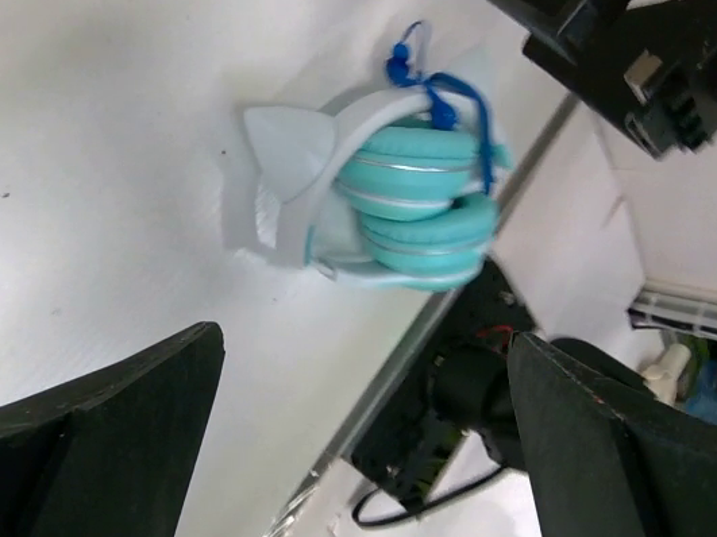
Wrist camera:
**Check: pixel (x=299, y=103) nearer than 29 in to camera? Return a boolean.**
true

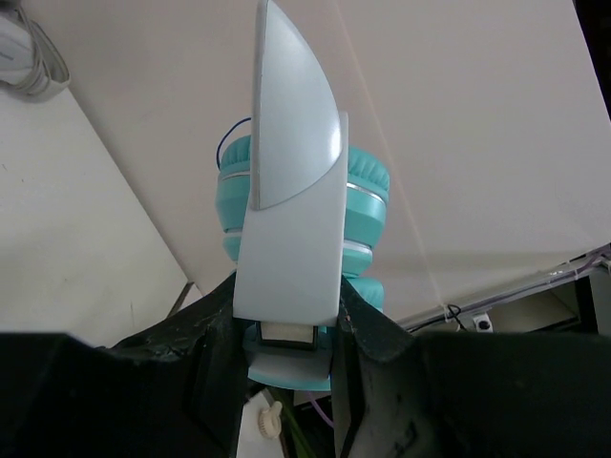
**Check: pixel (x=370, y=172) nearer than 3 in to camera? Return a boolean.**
false

